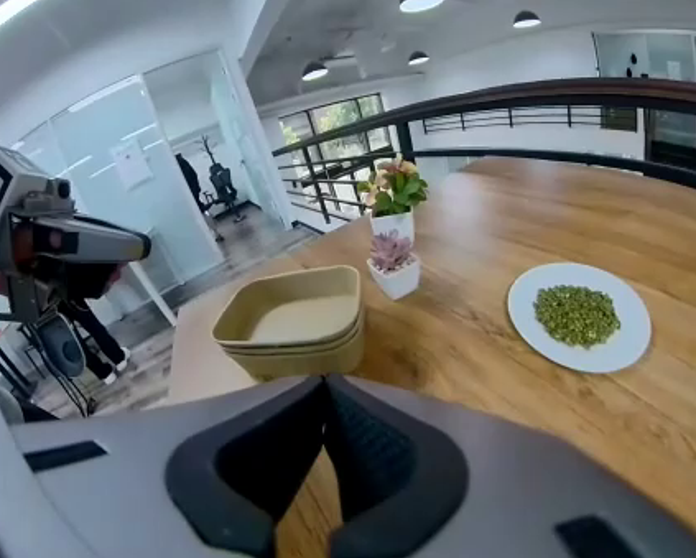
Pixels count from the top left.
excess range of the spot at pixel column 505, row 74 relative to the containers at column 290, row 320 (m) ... 3.5
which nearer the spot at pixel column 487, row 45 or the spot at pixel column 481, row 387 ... spot at pixel column 481, row 387
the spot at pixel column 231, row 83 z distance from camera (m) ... 2.2
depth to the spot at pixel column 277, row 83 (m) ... 4.0
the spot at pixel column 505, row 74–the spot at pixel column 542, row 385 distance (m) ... 6.6
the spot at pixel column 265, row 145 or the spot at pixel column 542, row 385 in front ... spot at pixel column 542, row 385
